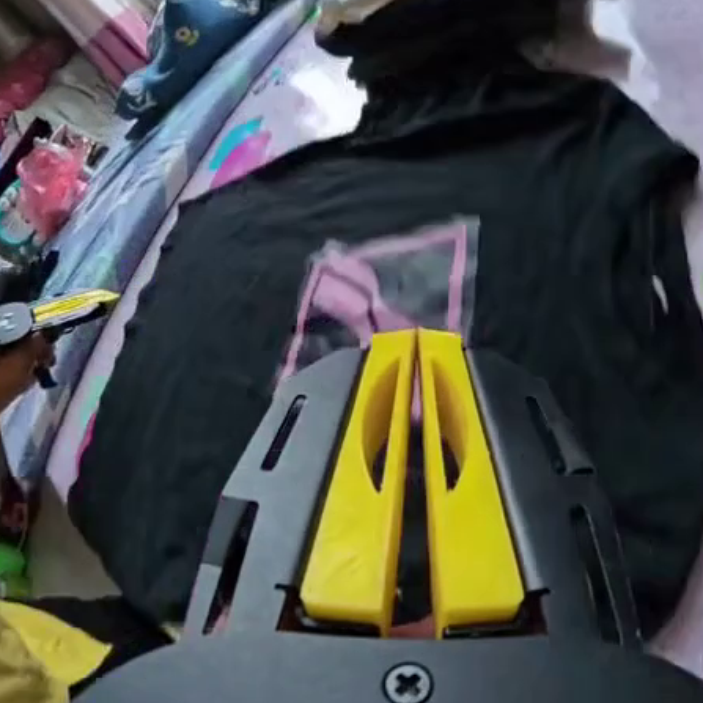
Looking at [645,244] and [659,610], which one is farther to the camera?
[645,244]

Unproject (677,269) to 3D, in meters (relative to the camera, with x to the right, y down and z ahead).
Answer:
(0.222, -0.056, 0.247)

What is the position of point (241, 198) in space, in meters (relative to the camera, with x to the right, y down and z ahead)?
(-0.176, -0.236, 0.661)

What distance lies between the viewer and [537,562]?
62 millimetres

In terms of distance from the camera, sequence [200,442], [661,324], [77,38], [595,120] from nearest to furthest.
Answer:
1. [661,324]
2. [595,120]
3. [200,442]
4. [77,38]

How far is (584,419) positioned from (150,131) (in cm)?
134.0

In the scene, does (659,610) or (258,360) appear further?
(258,360)

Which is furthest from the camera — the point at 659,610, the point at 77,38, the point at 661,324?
the point at 77,38

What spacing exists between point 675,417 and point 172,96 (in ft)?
4.54

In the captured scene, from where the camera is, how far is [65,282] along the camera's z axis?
0.97m

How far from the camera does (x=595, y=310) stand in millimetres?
270

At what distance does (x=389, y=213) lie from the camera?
0.44 m

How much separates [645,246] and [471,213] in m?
0.16

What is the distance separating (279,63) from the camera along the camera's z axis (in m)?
0.91

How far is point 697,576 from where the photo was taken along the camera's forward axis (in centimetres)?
17.7

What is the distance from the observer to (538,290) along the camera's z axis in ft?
0.99

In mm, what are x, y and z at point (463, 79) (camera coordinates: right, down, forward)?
(126, -324, 455)

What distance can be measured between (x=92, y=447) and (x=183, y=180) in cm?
56.7

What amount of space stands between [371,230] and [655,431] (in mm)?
324

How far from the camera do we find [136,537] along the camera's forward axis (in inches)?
18.28

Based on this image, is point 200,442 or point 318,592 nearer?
point 318,592

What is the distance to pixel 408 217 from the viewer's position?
1.373 ft

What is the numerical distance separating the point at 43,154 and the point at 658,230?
1.87 meters
